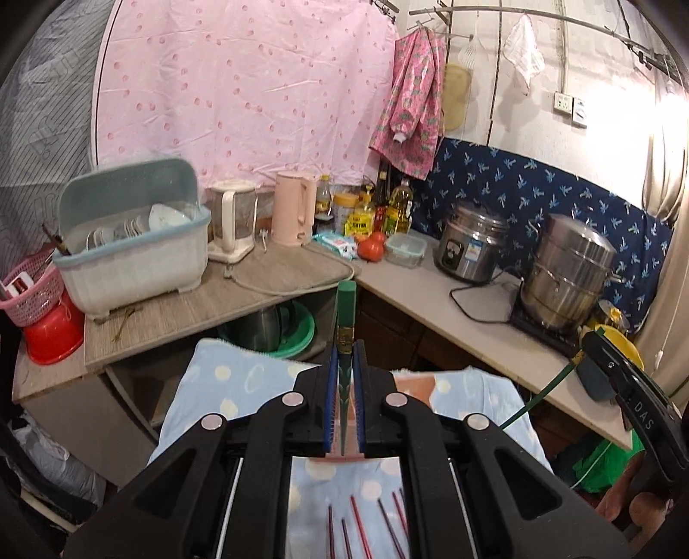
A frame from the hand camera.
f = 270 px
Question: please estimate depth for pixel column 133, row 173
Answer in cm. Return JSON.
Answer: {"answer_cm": 46.2}

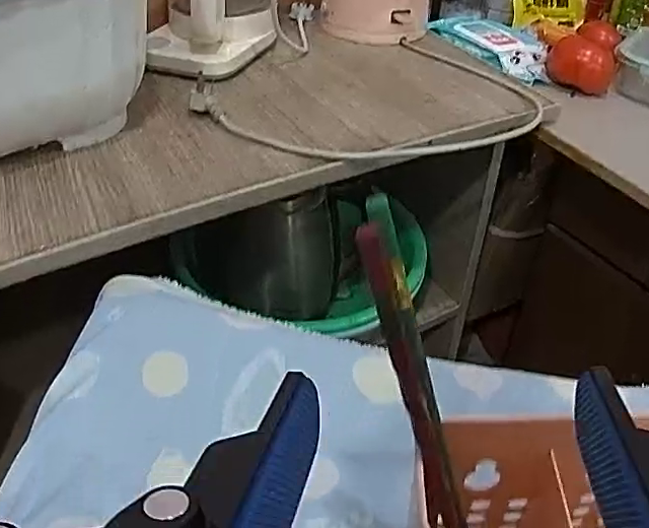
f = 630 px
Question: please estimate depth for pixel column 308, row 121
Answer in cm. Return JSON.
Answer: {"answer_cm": 61.5}

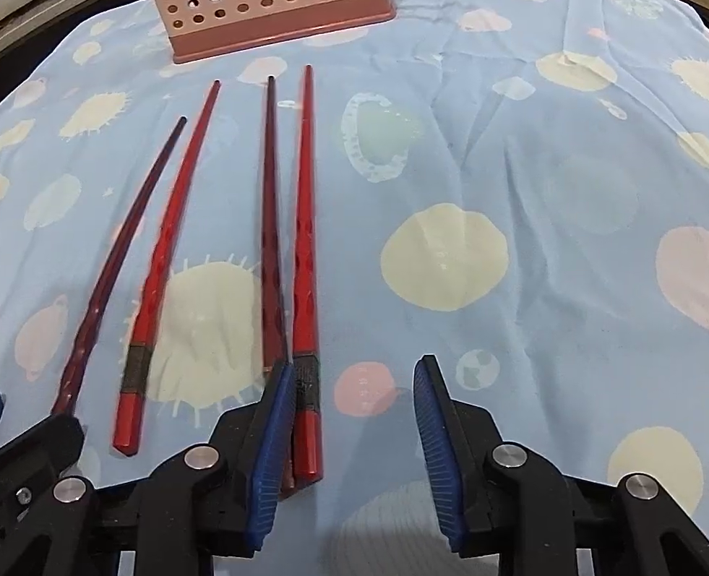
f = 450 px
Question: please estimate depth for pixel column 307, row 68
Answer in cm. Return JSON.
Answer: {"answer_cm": 26.3}

